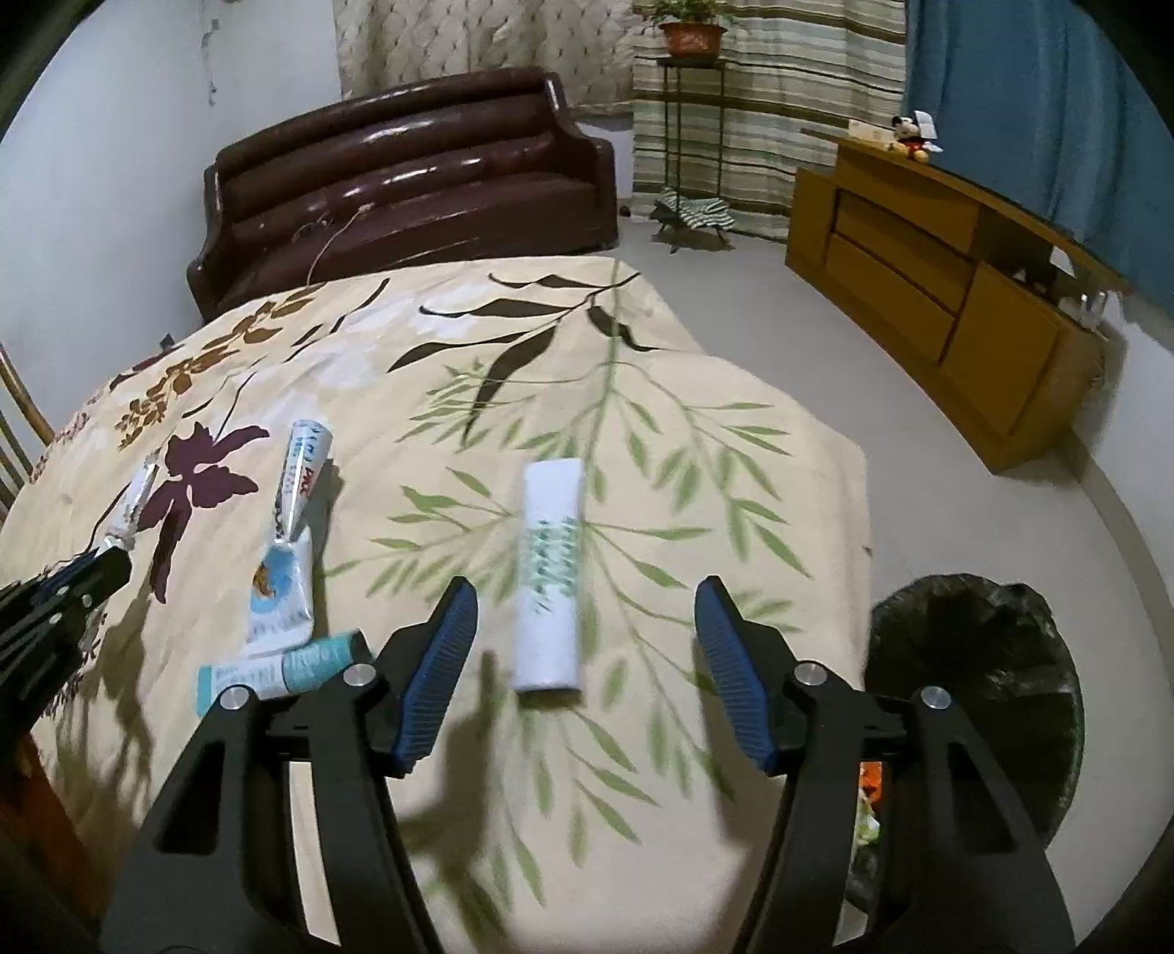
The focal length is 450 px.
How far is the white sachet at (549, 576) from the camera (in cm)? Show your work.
Actual size ≈ 2.1 cm
Endpoints: (516, 576), (579, 577)
Size in pixels = √((579 − 516)² + (577 − 576)²) = 63 px
Distance = focal length × actual size / size in pixels = 450 × 2.1 / 63 = 15.0 cm
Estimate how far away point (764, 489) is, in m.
0.169
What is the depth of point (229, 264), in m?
1.375
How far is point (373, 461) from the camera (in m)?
0.196
